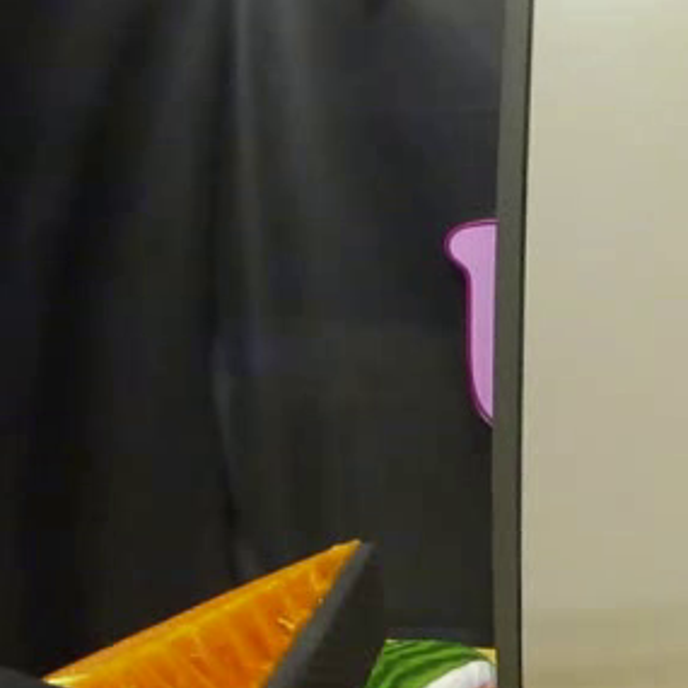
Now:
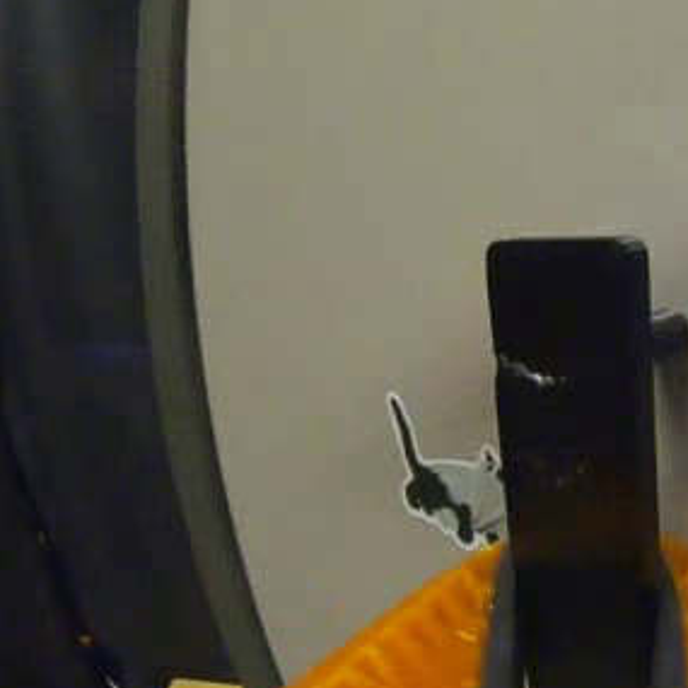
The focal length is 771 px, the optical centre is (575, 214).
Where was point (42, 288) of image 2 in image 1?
[268, 264]
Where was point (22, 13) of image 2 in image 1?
[268, 30]
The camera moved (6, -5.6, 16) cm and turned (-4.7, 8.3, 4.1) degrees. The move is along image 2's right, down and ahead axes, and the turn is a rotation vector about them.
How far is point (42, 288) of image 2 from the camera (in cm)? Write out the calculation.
Match in image 1: (268, 264)
Lens distortion: too large to triangulate
Depth: about 65.7 cm
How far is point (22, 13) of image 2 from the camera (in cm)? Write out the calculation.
Match in image 1: (268, 30)
Lens distortion: too large to triangulate
Depth: about 65.3 cm
